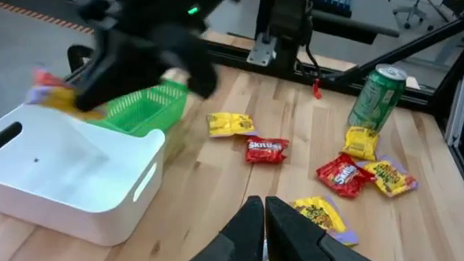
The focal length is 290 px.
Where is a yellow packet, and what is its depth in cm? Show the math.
Position in the image: (363, 138)
Opposite edges: (346, 139), (376, 146)
Span in pixels = sqrt((376 - 346)^2 + (146 - 139)^2) = 31 px
Actual span: about 5.2 cm
Distance = focal length * actual span / span in pixels = 290 * 5.2 / 31 = 48.6 cm
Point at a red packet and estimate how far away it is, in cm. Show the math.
Position in the image: (341, 174)
Opposite edges: (328, 162), (361, 189)
Span in pixels = sqrt((361 - 328)^2 + (189 - 162)^2) = 43 px
Actual span: about 6.5 cm
Distance = focal length * actual span / span in pixels = 290 * 6.5 / 43 = 43.8 cm
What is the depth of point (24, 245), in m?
0.32
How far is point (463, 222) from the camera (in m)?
0.43
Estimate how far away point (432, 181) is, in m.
0.48
